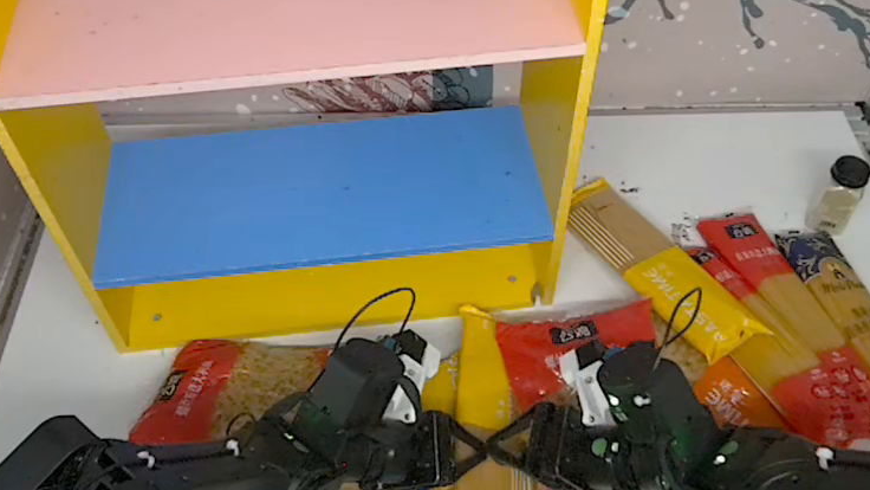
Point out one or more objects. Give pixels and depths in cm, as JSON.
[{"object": "small spice bottle", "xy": [837, 200], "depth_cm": 104.9}]
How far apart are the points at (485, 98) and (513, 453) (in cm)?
60.0
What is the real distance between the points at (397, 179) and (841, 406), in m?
0.515
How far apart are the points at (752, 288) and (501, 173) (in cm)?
32.3
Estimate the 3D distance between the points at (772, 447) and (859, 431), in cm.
28.6
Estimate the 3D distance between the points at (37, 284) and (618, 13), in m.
0.835
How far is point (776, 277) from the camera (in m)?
1.015
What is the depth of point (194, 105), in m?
1.274
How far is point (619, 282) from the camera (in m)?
1.023
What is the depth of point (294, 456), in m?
0.675
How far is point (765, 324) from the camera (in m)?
0.931
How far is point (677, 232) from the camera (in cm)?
110.4
